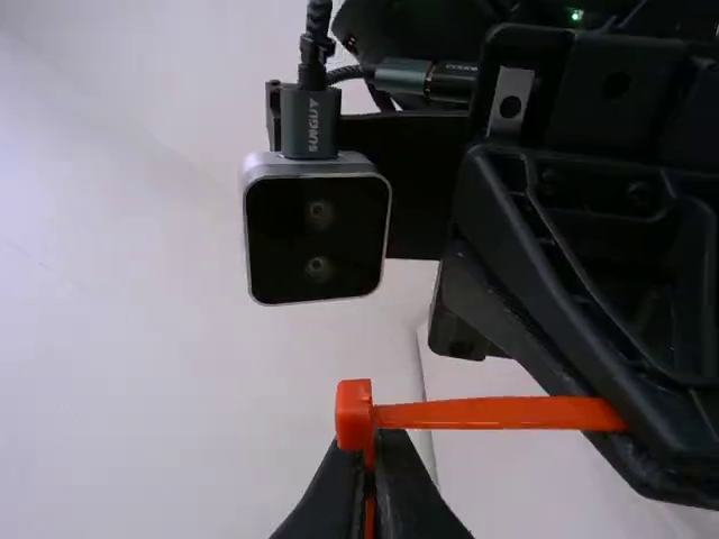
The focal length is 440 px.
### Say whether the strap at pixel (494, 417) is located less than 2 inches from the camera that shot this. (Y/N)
N

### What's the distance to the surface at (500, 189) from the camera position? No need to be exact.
Seen from the camera, the surface at (500, 189) lies at a depth of 4 inches.

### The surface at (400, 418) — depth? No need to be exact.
In camera coordinates, the surface at (400, 418) has a depth of 3 inches.

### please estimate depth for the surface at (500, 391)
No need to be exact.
The z-distance from the camera to the surface at (500, 391) is 27 inches.

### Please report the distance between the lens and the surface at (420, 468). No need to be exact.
The surface at (420, 468) is at a depth of 3 inches.

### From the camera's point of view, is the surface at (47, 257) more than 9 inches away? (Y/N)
Y

